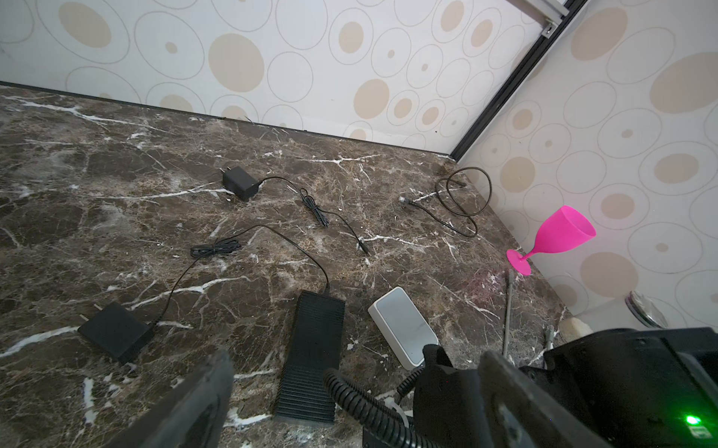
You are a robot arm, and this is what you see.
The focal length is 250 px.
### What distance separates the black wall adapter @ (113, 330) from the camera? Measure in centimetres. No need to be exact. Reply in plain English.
The range from the camera to the black wall adapter @ (113, 330) is 25 cm.

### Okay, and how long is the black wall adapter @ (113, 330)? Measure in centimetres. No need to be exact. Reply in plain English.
Judging from the image, the black wall adapter @ (113, 330) is about 5 cm long.

